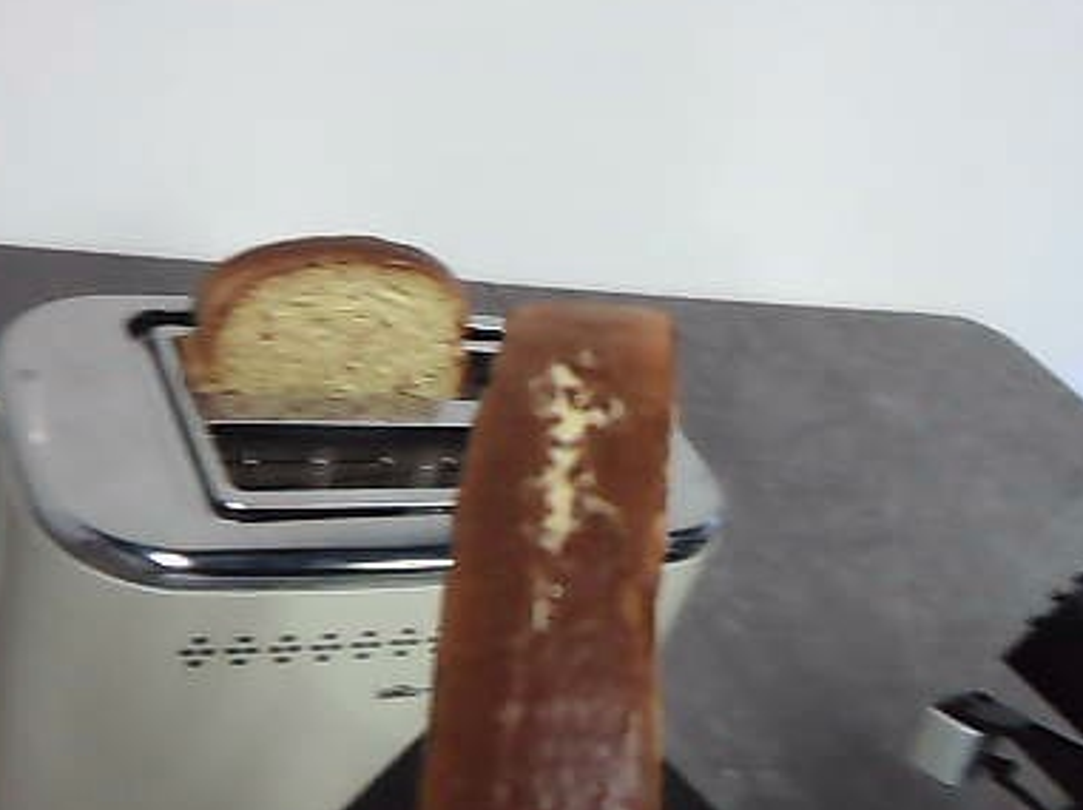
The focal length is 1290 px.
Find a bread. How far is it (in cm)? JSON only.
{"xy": [547, 731], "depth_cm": 8.8}
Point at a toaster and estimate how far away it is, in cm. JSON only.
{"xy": [211, 584], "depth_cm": 36.9}
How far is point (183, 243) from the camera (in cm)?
86.9
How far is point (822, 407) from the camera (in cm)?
97.0
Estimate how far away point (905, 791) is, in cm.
65.4
